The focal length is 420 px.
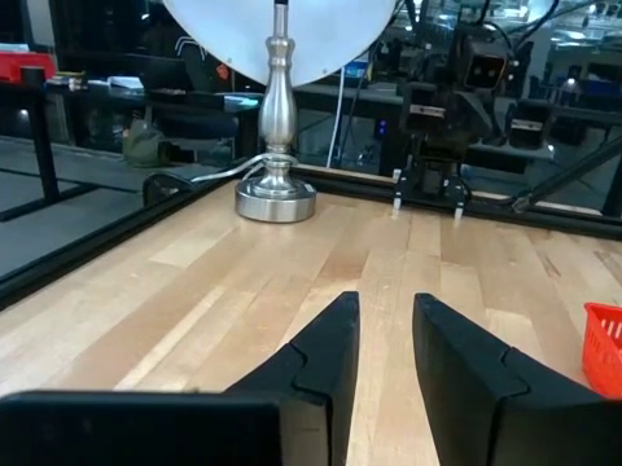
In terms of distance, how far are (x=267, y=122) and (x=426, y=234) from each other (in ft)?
0.961

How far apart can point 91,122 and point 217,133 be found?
1.526 metres

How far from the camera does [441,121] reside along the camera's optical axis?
53.3 centimetres

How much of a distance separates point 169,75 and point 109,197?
1.404m

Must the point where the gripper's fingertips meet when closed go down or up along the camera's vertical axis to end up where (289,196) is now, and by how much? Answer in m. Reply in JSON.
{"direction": "up", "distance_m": 0.076}

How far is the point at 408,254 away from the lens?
22.22 inches

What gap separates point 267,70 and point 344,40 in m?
0.119

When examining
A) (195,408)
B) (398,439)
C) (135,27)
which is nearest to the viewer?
(195,408)

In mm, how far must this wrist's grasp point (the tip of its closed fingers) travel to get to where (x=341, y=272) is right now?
396

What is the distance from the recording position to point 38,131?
286.8 cm

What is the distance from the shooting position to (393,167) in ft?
3.924

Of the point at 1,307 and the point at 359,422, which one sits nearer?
the point at 359,422

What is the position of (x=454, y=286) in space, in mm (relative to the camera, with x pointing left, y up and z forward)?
(-173, -65, 491)

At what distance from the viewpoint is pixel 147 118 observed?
10.619ft

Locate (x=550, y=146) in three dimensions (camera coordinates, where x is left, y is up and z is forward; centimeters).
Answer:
(-31.9, 11.5, 53.4)

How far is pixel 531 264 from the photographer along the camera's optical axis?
56.3 centimetres

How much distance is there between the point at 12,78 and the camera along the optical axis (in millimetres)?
2206

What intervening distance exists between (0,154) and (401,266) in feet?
14.867

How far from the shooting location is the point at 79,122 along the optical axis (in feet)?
12.879

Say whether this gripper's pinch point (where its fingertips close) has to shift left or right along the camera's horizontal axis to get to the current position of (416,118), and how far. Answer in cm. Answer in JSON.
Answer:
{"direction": "right", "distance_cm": 11.9}

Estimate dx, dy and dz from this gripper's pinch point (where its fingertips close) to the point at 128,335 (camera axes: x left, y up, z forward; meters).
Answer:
(0.174, -0.068, 0.261)

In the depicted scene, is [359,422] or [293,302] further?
[293,302]

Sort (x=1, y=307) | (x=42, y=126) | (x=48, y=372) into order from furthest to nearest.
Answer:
(x=42, y=126) > (x=1, y=307) > (x=48, y=372)

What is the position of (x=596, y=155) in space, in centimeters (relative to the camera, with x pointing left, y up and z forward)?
(-46.3, 12.5, 64.1)

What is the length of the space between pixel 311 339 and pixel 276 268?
0.427 meters

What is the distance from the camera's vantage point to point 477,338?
0.076 meters
